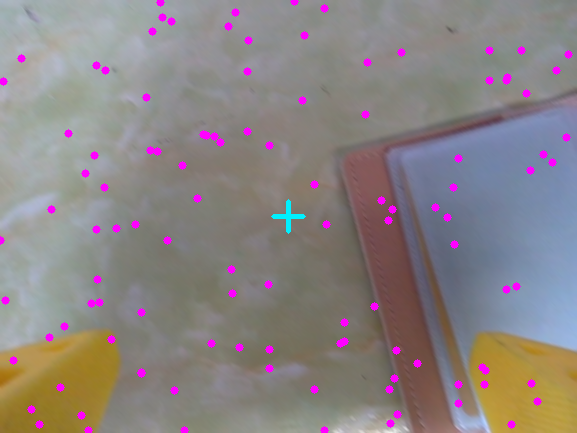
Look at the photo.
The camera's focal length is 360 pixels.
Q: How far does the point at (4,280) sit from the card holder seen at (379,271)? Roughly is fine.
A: 151 mm.
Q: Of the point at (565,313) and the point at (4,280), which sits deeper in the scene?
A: The point at (4,280).
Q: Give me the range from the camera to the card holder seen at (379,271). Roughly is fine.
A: 127 mm.
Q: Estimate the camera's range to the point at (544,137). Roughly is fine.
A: 123 mm.
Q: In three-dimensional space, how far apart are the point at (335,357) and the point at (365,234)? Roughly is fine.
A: 46 mm.
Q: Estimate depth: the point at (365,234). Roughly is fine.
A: 130 mm.
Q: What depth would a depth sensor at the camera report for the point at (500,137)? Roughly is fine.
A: 125 mm.
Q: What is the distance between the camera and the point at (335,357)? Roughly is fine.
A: 127 mm.
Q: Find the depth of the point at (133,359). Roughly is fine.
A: 135 mm.
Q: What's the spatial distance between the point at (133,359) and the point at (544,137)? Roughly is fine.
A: 171 mm.
